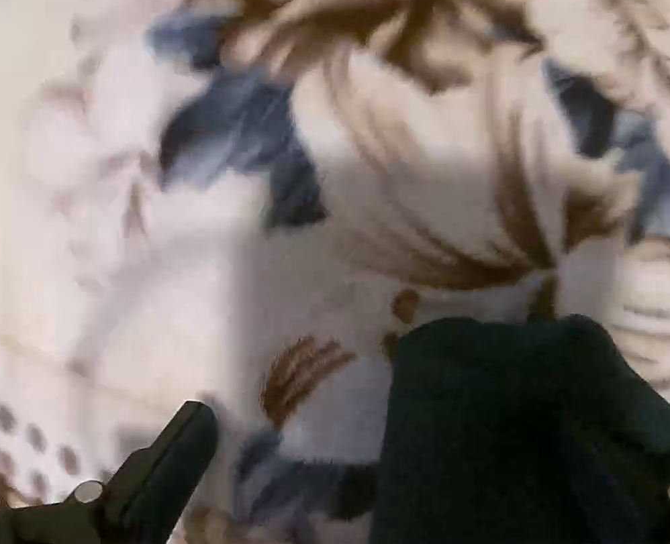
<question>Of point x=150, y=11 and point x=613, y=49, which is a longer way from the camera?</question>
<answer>point x=150, y=11</answer>
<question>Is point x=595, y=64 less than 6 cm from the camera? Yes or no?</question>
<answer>no</answer>
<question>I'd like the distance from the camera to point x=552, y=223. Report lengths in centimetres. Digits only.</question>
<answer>10.4</answer>
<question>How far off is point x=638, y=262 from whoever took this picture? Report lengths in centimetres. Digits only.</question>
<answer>9.9</answer>
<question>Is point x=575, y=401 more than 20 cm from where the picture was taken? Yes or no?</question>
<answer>no</answer>
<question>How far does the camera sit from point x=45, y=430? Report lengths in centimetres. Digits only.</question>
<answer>11.0</answer>
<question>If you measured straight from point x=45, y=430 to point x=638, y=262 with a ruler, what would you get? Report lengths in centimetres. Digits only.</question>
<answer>20.5</answer>
